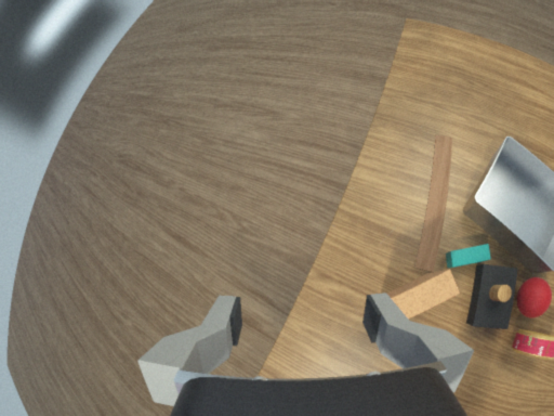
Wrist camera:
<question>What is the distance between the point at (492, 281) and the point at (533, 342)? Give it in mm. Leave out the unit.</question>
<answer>126</answer>
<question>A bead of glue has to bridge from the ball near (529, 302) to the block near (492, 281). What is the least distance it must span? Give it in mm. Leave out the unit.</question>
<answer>12</answer>
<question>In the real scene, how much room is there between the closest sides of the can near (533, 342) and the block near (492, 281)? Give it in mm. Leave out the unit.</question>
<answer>23</answer>
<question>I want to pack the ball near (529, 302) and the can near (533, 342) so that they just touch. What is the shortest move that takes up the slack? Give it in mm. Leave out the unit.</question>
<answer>22</answer>
